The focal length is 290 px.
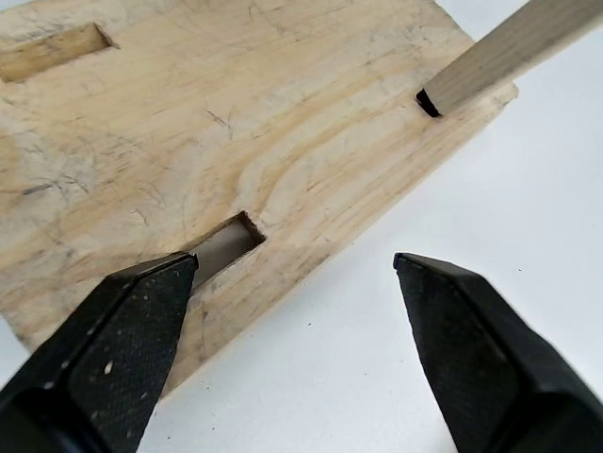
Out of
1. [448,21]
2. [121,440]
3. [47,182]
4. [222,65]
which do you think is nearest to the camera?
[121,440]

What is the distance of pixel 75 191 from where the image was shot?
0.10 m

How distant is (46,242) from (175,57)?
89mm

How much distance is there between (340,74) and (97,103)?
0.11m

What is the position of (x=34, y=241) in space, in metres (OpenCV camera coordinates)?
(-0.083, -0.001, 0.090)

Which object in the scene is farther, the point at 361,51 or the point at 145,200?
the point at 361,51

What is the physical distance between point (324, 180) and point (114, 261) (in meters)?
0.08

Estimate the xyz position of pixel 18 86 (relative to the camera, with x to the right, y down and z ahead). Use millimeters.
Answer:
(-101, -57, 101)

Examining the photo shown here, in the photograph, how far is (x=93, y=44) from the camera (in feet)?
0.39

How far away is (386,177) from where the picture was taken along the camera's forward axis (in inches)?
5.20

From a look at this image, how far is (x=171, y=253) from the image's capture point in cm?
9.7

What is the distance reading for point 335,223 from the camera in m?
0.12

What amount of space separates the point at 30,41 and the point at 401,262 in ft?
0.52

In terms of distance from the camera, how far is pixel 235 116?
0.12m

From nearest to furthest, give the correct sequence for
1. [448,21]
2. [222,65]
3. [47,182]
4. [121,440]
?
[121,440], [47,182], [222,65], [448,21]

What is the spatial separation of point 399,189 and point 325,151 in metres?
0.04

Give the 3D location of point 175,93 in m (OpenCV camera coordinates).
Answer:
(-0.050, -0.061, 0.117)

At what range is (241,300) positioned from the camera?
0.10 m

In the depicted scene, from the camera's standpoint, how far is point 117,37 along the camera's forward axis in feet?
0.38

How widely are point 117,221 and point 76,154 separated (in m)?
0.03

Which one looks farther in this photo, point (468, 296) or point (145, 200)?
point (145, 200)

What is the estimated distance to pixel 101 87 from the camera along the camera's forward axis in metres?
0.11

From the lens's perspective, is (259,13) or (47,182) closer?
(47,182)
